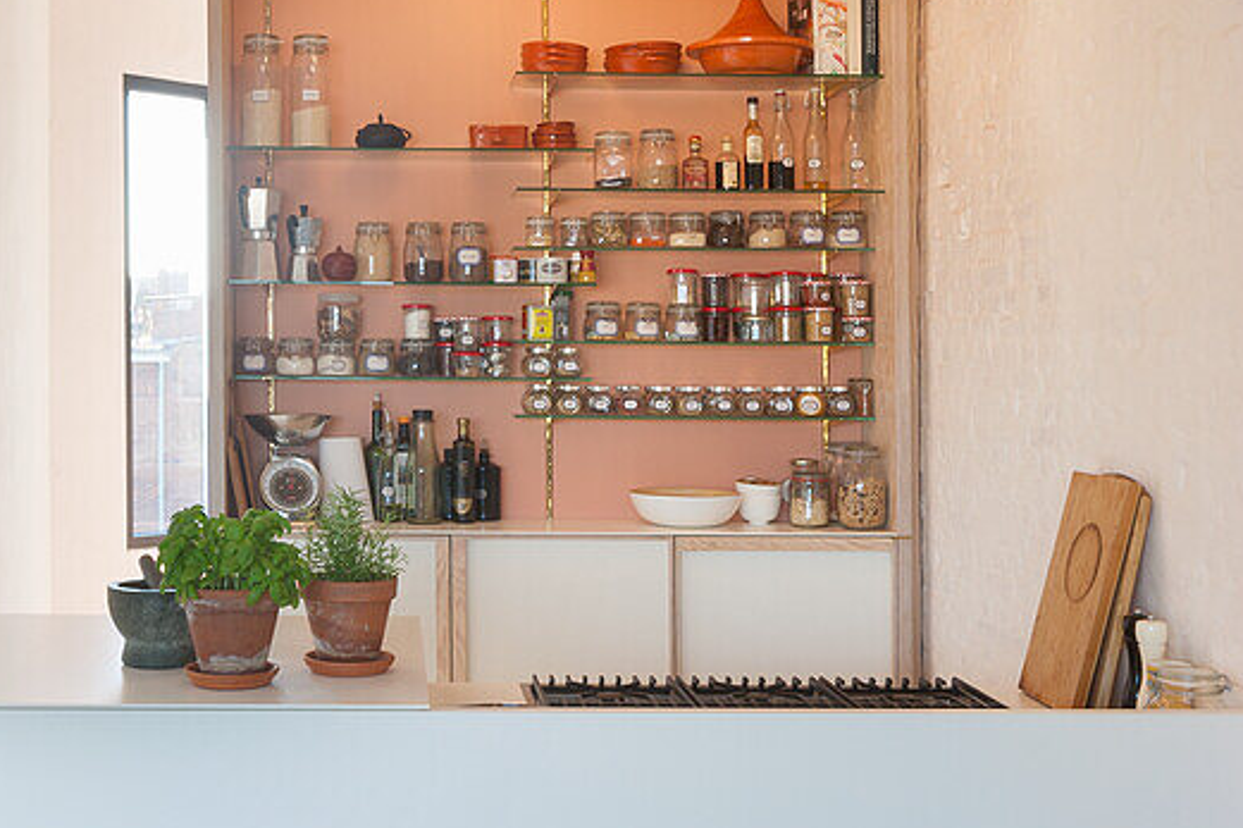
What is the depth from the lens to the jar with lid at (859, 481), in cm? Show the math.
Edge pixels: (858, 441), (862, 531)
True span across the view ≈ 23.2 cm
Span in the image = √((862 - 858)² + (531 - 441)²) = 90 px
Focal length ≈ 1770 px
Depth = focal length × true span / span in the image = 1770 × 23.2 / 90 = 456.3 cm
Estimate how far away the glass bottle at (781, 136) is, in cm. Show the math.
Edge pixels: (782, 91), (781, 192)
True span across the view ≈ 27.1 cm
Span in the image = √((782 - 781)² + (192 - 91)²) = 101 px
Depth = focal length × true span / span in the image = 1770 × 27.1 / 101 = 474.9 cm
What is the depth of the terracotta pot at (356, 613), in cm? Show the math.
Edge pixels: (302, 597), (395, 597)
True span across the view ≈ 14.1 cm
Span in the image = 395 - 302 = 93 px
Depth = focal length × true span / span in the image = 1770 × 14.1 / 93 = 268.4 cm
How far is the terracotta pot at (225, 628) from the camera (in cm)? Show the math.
Edge pixels: (183, 611), (279, 611)
True span across the view ≈ 13.9 cm
Span in the image = 279 - 183 = 96 px
Depth = focal length × true span / span in the image = 1770 × 13.9 / 96 = 256.3 cm
